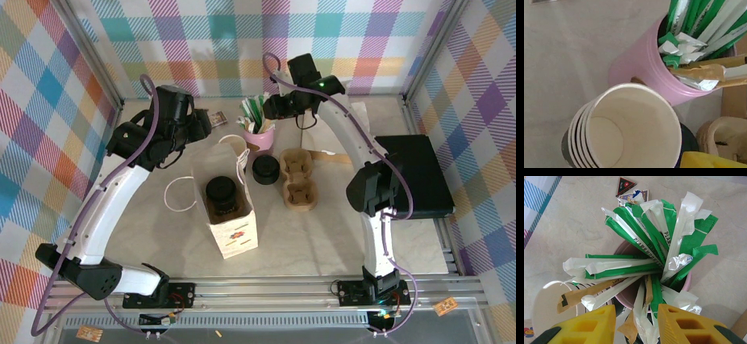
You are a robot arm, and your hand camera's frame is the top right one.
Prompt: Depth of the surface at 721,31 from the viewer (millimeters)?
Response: 371 millimeters

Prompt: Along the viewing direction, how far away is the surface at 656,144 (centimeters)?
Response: 31.7 centimeters

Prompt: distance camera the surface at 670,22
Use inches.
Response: 14.1 inches

